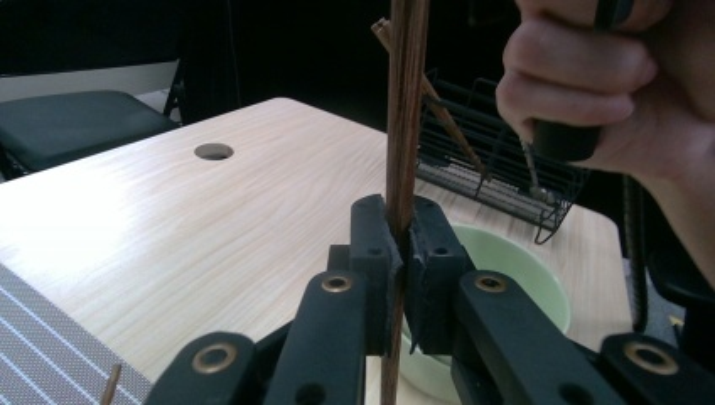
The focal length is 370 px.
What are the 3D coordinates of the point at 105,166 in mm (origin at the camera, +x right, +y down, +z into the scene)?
(-293, -42, 420)

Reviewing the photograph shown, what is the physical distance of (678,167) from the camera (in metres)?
0.148

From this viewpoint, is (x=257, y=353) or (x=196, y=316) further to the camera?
(x=196, y=316)

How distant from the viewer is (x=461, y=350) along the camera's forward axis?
3.00 inches

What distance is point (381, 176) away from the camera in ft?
1.688

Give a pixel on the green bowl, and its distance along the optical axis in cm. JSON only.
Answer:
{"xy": [506, 260], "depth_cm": 28.5}

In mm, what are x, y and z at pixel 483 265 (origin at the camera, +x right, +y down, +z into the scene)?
(101, 52, 297)

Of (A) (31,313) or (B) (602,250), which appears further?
(B) (602,250)

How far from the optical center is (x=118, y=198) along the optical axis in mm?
378

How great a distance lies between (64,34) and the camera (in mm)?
723

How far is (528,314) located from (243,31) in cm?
161.2

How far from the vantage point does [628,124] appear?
136mm

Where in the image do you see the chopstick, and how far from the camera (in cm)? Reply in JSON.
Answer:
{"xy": [407, 102], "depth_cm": 8.1}

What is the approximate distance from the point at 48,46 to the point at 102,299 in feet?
2.333

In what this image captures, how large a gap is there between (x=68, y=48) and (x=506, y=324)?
98.6cm

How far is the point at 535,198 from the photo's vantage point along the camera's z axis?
460 mm

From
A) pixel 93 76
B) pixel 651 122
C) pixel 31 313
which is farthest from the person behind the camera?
pixel 93 76

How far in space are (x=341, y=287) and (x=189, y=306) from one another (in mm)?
259

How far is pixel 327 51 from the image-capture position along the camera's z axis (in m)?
1.238
